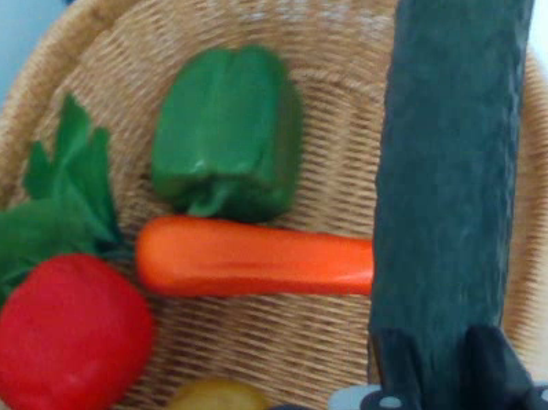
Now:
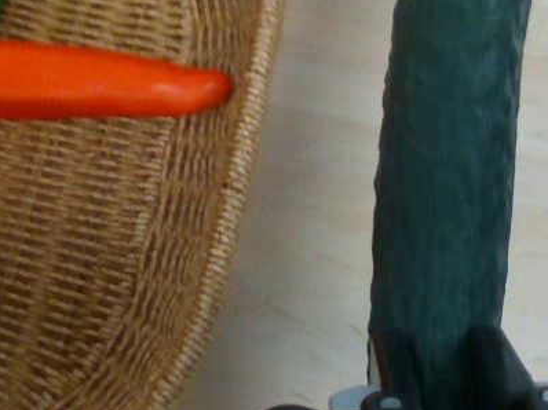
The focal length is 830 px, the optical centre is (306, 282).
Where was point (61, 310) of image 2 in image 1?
out of view
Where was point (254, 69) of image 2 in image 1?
[536, 279]
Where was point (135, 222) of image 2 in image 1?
hidden
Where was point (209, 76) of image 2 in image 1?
hidden
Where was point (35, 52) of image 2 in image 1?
[326, 243]
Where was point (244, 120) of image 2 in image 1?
[529, 323]
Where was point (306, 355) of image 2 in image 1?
out of view
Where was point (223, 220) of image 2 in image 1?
hidden
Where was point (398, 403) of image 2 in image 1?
on the gripper
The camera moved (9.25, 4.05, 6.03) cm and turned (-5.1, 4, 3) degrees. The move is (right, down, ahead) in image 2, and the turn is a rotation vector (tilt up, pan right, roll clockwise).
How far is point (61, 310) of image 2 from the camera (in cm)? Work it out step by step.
Match in image 1: out of view, so can't triangulate
Depth ≈ 36.0 cm
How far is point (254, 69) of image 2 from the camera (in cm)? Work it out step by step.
Match in image 1: (536, 279)
Lens distortion: small
With the camera's turn undone = (536, 279) rotated by (5.1, -4, -3) degrees = (473, 195)
Shift in x = 473 - 254 = 219 px
Pixels from centre = 473 - 306 = 167 px
Depth = (focal length · move right - pixels from centre · move ahead) / shift = (830 · 9.25 - 167 · 6.03) / 219 = (7677.5 - 1007.01) / 219 = 6670.49 / 219 = 30.5 cm
